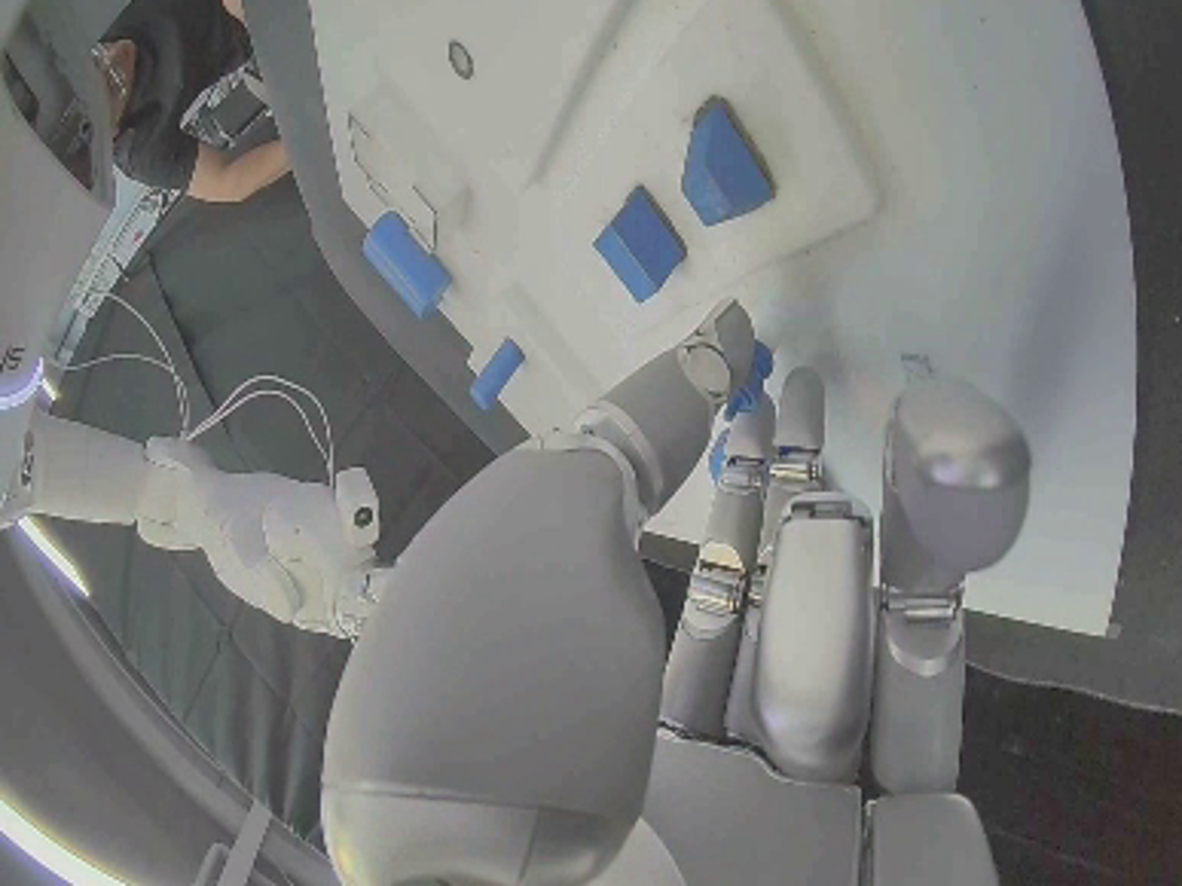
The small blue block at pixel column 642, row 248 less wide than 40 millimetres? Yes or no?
yes

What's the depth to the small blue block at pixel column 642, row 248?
0.113 metres

